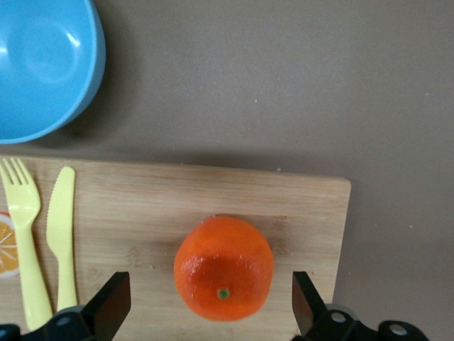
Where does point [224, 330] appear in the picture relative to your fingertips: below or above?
In the picture, point [224, 330] is below the fingertips.
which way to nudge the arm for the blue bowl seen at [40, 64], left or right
It's left for the blue bowl seen at [40, 64].
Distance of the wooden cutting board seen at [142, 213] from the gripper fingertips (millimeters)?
Around 96 millimeters, I'd say.
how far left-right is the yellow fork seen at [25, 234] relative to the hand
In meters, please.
Looks like 0.159 meters left.
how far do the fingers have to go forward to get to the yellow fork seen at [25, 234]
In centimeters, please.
6.2 centimeters forward.
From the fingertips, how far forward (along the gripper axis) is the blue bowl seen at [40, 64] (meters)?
Approx. 0.059 meters.
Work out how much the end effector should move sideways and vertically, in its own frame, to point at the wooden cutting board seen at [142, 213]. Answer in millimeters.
The gripper should go 63 millimeters left and 23 millimeters up.
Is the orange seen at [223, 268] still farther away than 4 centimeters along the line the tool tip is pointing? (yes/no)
No
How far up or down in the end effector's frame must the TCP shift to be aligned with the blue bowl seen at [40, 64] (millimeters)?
For the arm to point straight at the blue bowl seen at [40, 64], its up/down shift in the tool frame is 142 millimeters up.
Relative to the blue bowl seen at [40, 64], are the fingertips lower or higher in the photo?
The fingertips are lower in the photo.
